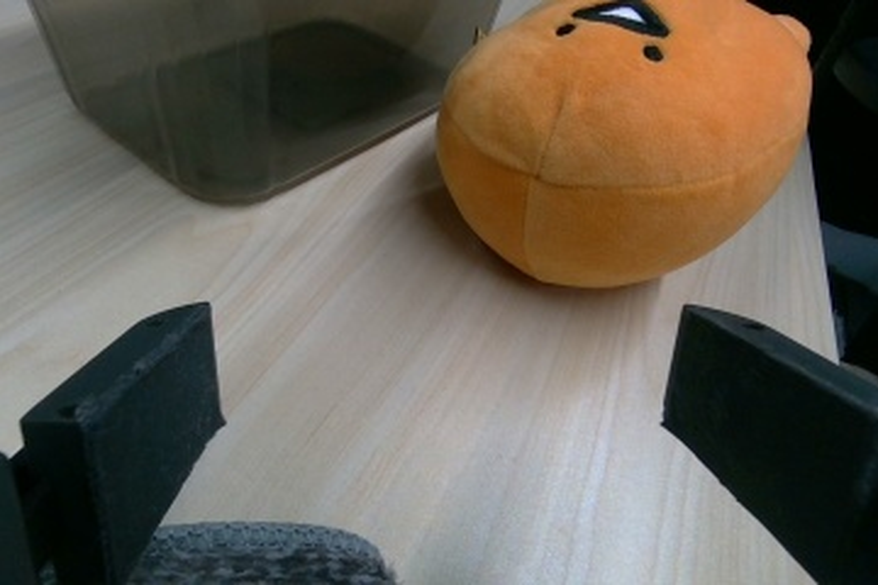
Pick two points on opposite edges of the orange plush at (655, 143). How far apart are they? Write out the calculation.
Real size ≈ 11.5 cm
Endpoints: (437, 143), (801, 143)
Apparent size = 801 - 437 = 364 px
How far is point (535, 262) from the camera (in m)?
0.188
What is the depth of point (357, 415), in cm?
16.7
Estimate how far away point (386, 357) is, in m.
0.183
